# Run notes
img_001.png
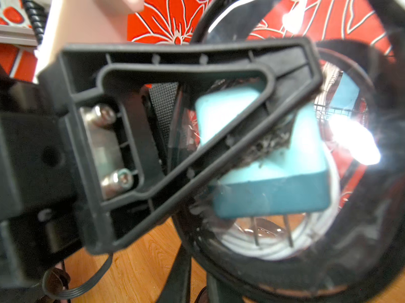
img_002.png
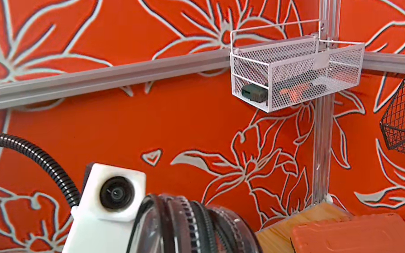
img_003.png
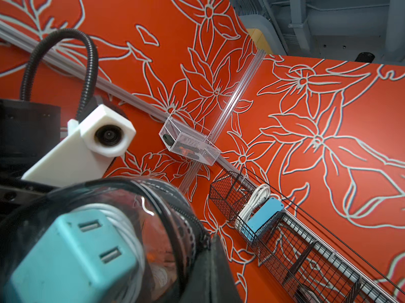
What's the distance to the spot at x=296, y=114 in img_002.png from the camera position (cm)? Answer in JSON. {"answer_cm": 80.4}
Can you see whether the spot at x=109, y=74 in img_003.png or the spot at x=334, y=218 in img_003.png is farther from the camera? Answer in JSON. {"answer": "spot at x=109, y=74 in img_003.png"}
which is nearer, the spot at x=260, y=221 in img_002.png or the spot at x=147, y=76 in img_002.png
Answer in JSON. {"answer": "spot at x=147, y=76 in img_002.png"}
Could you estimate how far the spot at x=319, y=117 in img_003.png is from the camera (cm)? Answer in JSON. {"answer_cm": 59.5}
